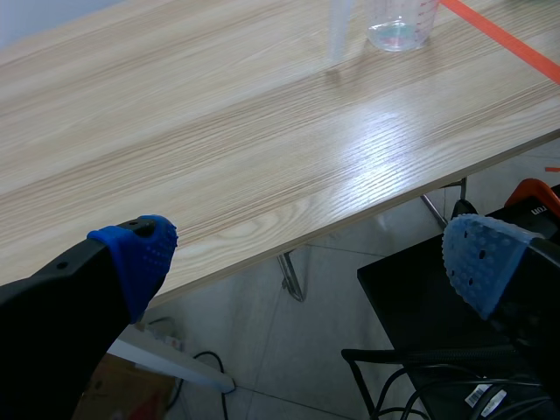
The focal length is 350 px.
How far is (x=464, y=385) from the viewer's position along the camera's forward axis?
1.325 feet

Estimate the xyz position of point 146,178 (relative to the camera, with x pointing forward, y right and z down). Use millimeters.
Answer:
(372, -147, -41)

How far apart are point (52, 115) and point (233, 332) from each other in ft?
2.434

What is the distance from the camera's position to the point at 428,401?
41.3 cm

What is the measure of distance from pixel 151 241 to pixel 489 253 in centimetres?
9.0

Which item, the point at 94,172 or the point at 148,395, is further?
the point at 148,395

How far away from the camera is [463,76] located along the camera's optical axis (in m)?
0.369

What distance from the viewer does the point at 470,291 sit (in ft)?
0.319

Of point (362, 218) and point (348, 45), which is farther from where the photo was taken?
point (348, 45)

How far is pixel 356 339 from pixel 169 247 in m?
0.921

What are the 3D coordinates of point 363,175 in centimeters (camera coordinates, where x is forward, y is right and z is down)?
(32.5, 7.7, -3.9)

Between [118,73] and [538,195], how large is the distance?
64.6cm

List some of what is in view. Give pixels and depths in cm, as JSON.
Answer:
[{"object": "black chair seat", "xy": [419, 307], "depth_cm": 48.1}]

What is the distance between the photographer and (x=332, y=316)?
97.8cm

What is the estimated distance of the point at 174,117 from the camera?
41.9 centimetres

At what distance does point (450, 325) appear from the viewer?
45.9 centimetres

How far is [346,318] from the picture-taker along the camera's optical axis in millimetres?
968

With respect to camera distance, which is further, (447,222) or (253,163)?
(447,222)
